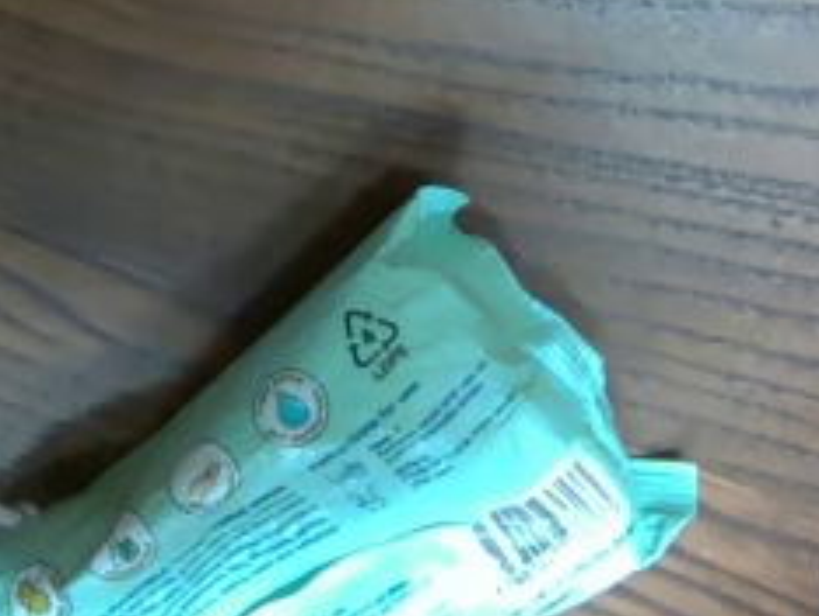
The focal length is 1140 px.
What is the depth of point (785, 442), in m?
0.21
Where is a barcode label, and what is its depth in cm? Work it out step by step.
Pixel: (565, 523)
Endpoints: (496, 562), (615, 487)
Apparent size = √((615 - 496)² + (562 - 487)²) = 141 px
Real size ≈ 2.4 cm
Distance from the camera = focal length · real size / apparent size = 1140 · 2.4 / 141 = 19.4 cm
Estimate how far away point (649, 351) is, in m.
0.21
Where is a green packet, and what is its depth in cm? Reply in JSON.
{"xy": [386, 498], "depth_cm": 19.3}
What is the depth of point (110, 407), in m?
0.22
